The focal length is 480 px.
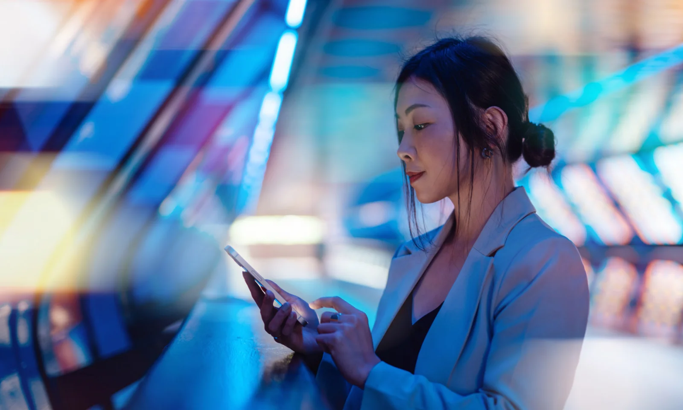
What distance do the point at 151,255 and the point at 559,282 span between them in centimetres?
478

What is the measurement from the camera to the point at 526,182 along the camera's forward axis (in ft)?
44.2

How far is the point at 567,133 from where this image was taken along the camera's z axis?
13.3m

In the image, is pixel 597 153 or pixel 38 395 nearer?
pixel 38 395

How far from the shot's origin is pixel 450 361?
90 centimetres

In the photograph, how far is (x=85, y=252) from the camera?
10.1ft

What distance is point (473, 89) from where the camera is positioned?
3.40 ft

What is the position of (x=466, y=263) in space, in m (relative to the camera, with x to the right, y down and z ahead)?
(0.26, 0.12, 1.00)

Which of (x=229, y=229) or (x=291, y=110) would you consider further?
(x=229, y=229)

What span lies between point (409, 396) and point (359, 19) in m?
5.52

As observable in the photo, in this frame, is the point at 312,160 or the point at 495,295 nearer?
the point at 495,295

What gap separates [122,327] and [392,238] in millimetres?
21444

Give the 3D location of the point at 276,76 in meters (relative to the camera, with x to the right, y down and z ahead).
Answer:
(-0.86, -1.71, 6.42)

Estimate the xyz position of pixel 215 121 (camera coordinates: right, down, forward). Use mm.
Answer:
(-1537, -1017, 5879)

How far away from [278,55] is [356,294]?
3.40 metres

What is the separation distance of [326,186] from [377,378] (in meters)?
22.7

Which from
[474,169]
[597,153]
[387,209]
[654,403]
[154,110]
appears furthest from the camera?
[387,209]

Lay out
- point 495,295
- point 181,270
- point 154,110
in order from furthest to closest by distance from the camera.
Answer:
1. point 181,270
2. point 154,110
3. point 495,295

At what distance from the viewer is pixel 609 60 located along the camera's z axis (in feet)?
29.2

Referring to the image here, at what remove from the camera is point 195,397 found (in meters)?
0.86

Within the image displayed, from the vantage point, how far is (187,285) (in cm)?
447

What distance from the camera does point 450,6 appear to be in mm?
5461

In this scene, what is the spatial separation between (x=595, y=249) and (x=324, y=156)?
367 inches
